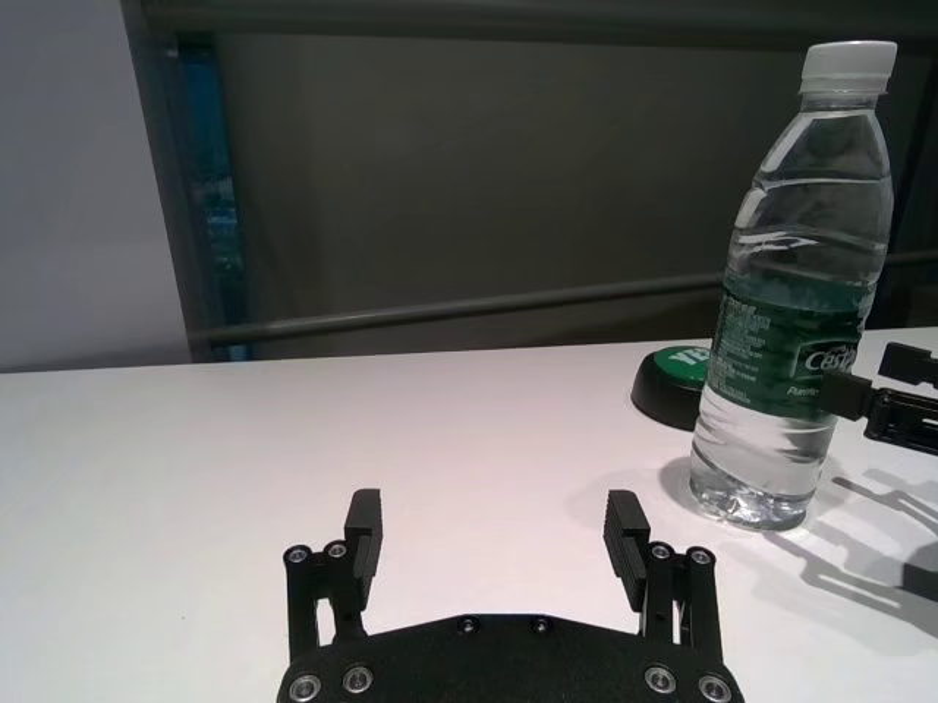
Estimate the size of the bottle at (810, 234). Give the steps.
True size ≈ 22.8 cm
Edges: (752, 528), (849, 42)
Apparent size = √((849 - 752)² + (528 - 42)²) = 496 px
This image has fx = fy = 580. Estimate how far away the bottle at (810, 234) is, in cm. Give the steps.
Distance = focal length × true size / apparent size = 580 × 22.8 / 496 = 26.7 cm
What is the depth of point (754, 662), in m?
0.227
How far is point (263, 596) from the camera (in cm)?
26.0
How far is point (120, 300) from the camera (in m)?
0.497
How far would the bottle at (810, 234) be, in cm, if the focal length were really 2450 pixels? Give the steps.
Distance = focal length × true size / apparent size = 2450 × 22.8 / 496 = 112.6 cm
